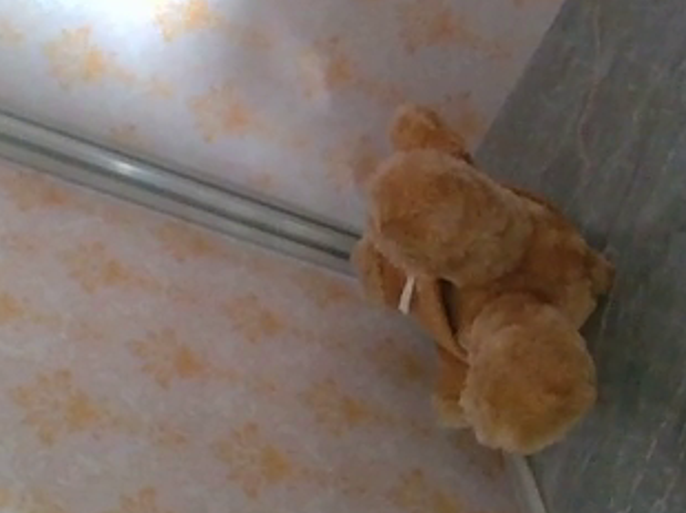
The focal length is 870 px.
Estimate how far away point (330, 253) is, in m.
0.776
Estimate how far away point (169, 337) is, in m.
0.606
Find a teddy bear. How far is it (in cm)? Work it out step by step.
Pixel: (463, 250)
Endpoints: (368, 212), (597, 393)
Size in the image = √((597 − 368)² + (393 − 212)²) = 292 px
Physical size ≈ 14.4 cm
Depth = focal length × physical size / size in the image = 870 × 14.4 / 292 = 42.9 cm
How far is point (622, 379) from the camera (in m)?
0.485
